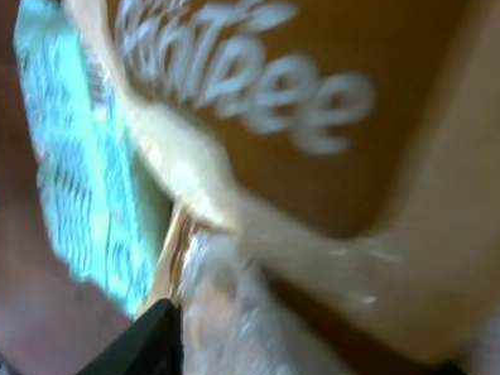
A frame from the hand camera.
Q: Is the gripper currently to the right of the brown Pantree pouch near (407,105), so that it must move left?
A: no
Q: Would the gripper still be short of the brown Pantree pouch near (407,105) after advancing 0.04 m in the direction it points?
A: no
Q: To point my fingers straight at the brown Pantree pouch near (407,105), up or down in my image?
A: up
